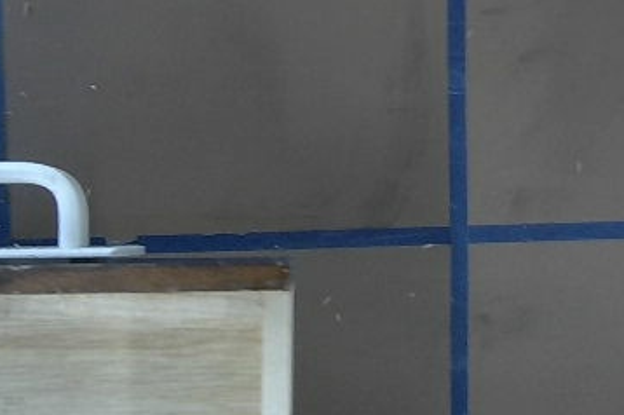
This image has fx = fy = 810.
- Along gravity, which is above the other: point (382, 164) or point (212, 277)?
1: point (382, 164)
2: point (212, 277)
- 2
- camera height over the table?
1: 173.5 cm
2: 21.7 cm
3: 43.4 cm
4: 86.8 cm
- 3
